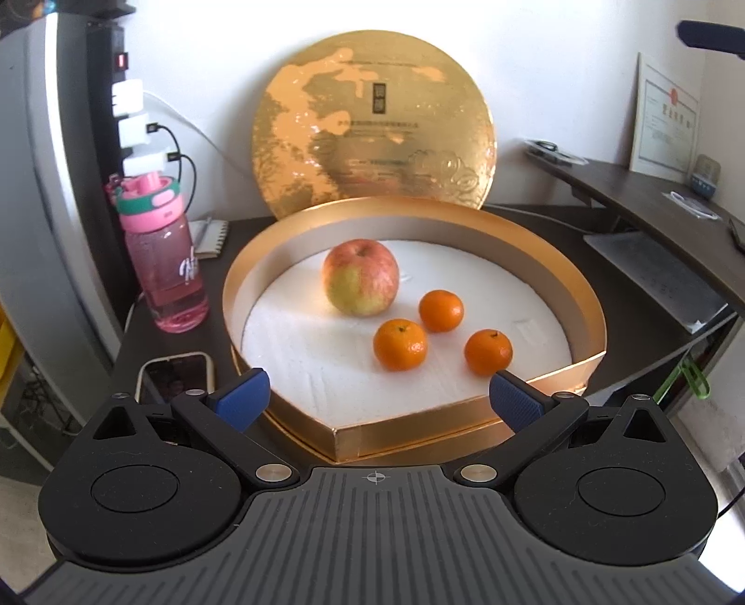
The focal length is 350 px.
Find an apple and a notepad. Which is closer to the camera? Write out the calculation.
Apple: at (361, 270), depth ≈ 32.7 cm
Notepad: at (208, 234), depth ≈ 49.7 cm
Compare the depths: 32.7 < 49.7
Closer: apple
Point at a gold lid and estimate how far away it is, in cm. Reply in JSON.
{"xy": [371, 112], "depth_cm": 44.4}
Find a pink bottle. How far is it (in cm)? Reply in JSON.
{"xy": [148, 200], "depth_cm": 25.4}
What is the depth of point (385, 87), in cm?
43.4
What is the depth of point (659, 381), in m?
0.539
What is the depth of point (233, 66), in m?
0.415
